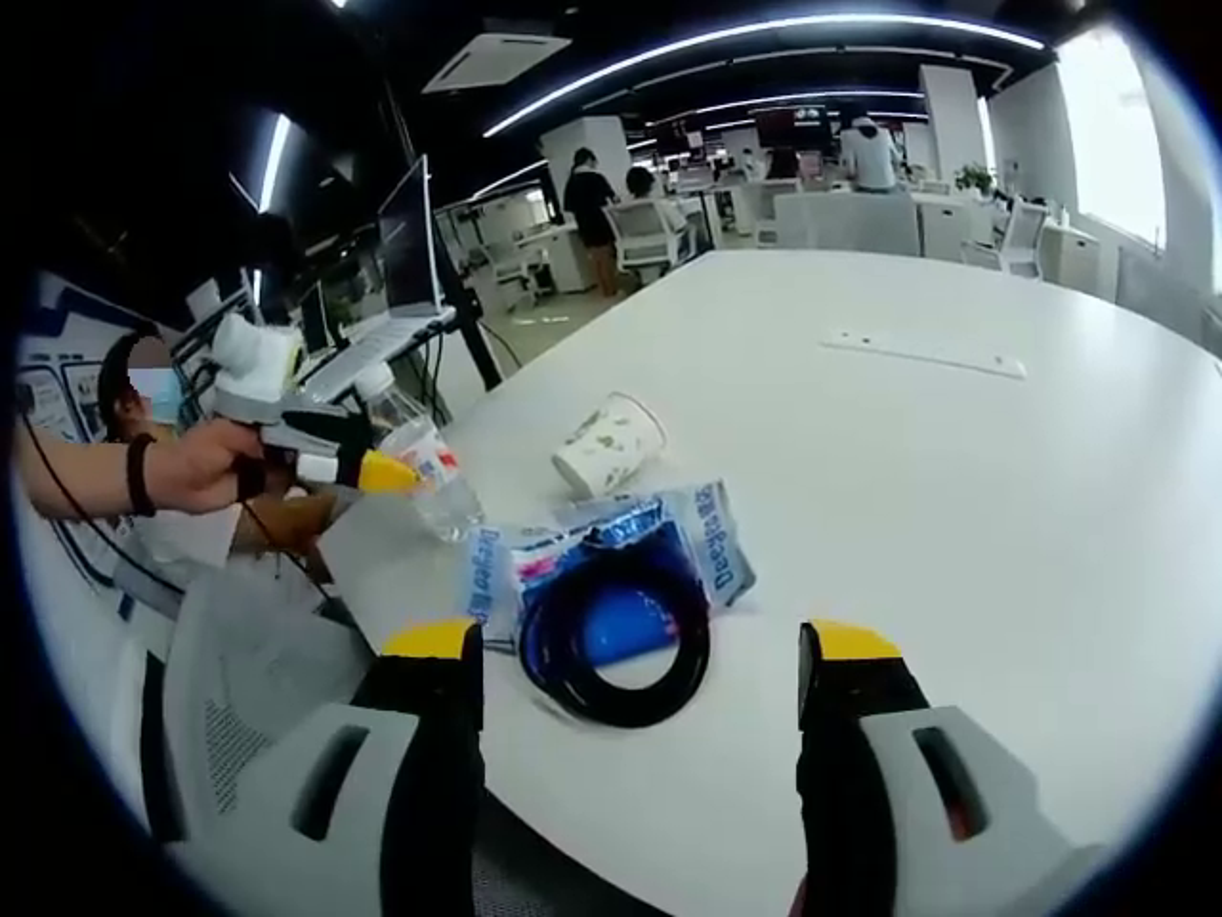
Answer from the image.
As a diptych made by cutting this image in two, which panel shows the bottle seen at (405, 430), right or left?
Answer:
Left.
Suppose I rotate this shot 90° clockwise to make it portrait. Will the paper cup sit higher or lower in the frame than the bottle seen at (405, 430)?
Answer:
Lower.
